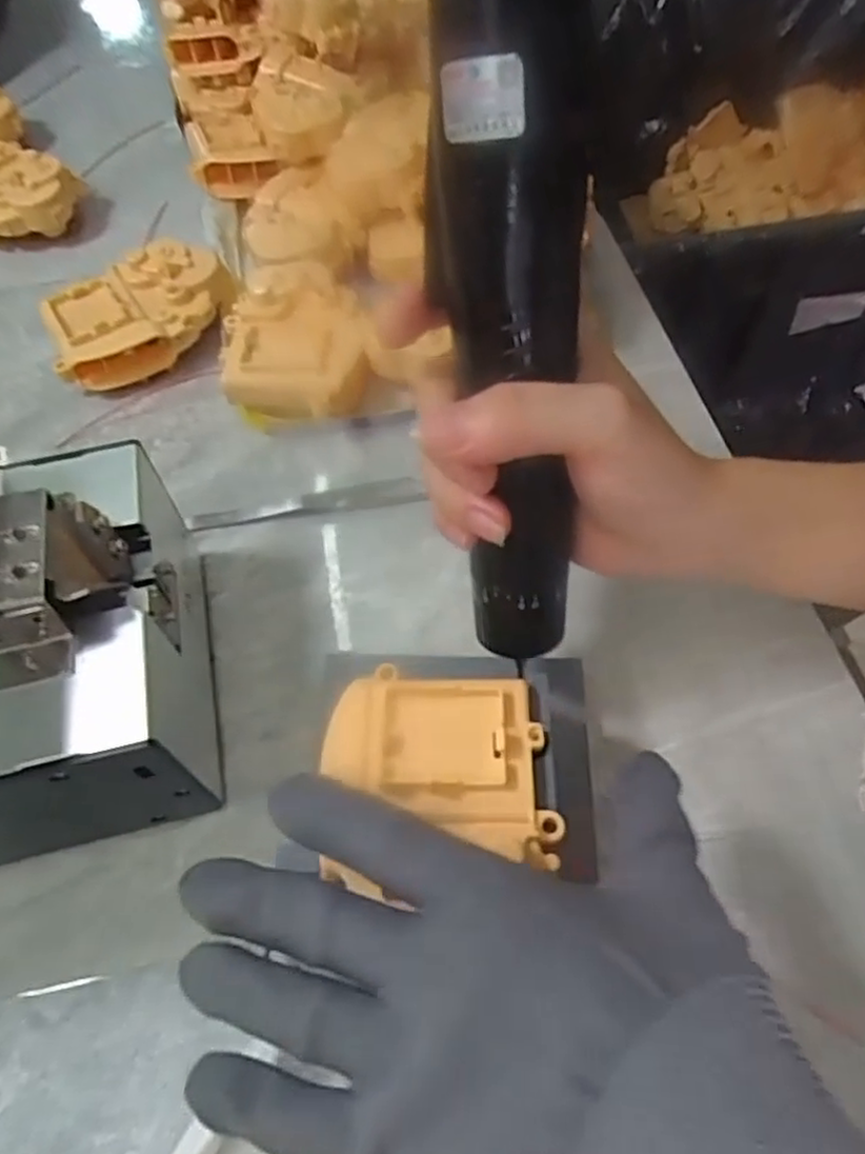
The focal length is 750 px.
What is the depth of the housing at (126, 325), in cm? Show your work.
Edges: (55, 367), (229, 271)
True size: about 11.1 cm
Apparent size = sqrt((229 - 55)^2 + (367 - 271)^2) = 199 px
Distance = focal length * true size / apparent size = 750 * 11.1 / 199 = 41.8 cm
